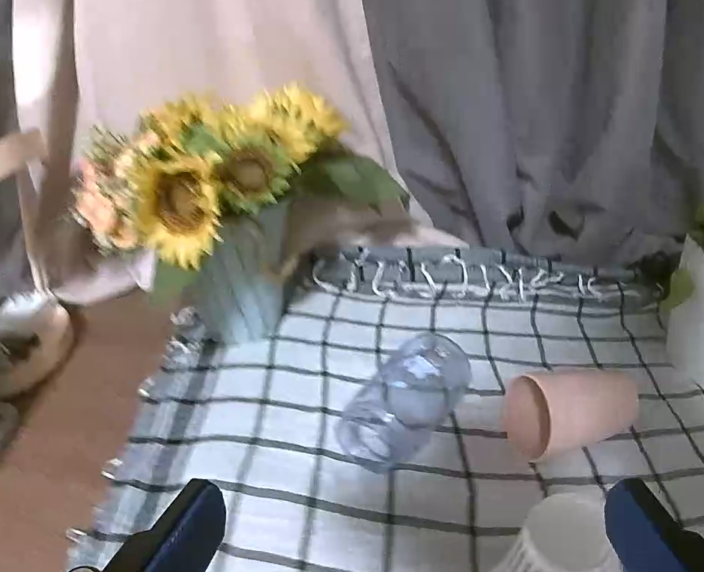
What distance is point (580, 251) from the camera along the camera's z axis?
21.74 inches

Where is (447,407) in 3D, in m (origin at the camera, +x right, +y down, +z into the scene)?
(0.081, 0.103, 0.377)

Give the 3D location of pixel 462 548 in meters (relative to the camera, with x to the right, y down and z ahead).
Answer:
(0.076, 0.187, 0.283)

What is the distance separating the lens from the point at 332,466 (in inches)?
14.10

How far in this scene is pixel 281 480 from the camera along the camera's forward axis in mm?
347

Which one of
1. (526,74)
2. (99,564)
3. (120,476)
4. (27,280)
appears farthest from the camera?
(27,280)

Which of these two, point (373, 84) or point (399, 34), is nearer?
point (399, 34)

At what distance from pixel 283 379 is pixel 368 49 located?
42.1cm

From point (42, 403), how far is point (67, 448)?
104 mm

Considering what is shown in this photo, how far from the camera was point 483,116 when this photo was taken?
0.486 meters

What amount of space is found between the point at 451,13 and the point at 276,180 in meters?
0.268

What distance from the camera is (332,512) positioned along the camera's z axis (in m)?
0.318

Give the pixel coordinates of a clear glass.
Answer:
(406,398)

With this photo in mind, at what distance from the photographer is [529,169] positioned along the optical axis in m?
0.527

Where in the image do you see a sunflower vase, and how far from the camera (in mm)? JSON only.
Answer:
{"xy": [241, 278], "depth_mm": 476}

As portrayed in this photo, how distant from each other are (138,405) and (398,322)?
314 mm

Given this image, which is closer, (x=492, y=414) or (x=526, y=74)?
(x=492, y=414)

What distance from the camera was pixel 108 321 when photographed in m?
0.608

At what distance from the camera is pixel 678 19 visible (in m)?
0.393

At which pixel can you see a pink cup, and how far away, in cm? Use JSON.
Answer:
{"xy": [567, 413], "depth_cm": 31.7}
